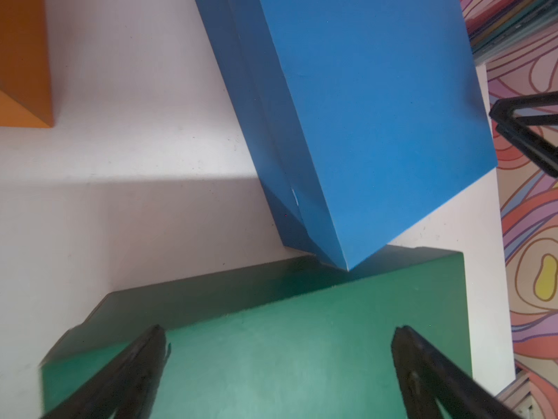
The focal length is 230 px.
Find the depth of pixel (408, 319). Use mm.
207 millimetres.
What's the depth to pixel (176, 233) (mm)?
238 millimetres, roughly.
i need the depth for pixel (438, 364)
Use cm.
Approximately 7.4 centimetres.
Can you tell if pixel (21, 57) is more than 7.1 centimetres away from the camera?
yes
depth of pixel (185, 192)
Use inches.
9.5 inches, roughly.
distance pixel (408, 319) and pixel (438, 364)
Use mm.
~154 millimetres
